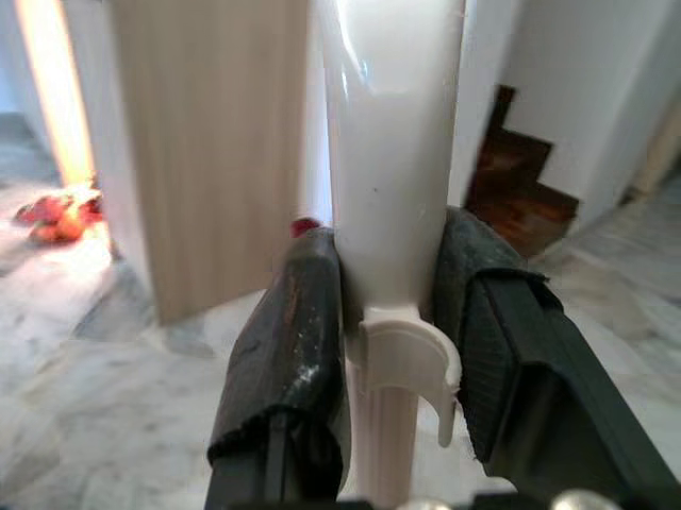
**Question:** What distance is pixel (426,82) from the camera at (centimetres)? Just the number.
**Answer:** 6.6

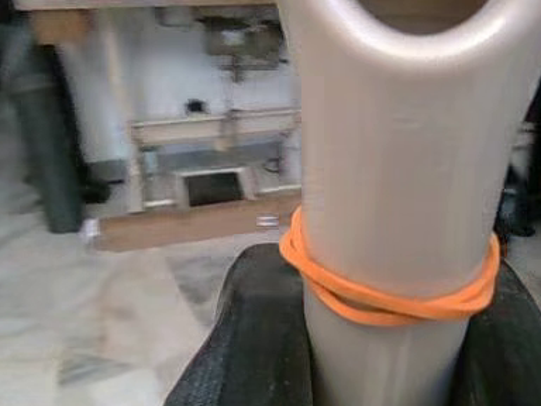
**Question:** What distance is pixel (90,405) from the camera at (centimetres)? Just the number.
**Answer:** 115.6

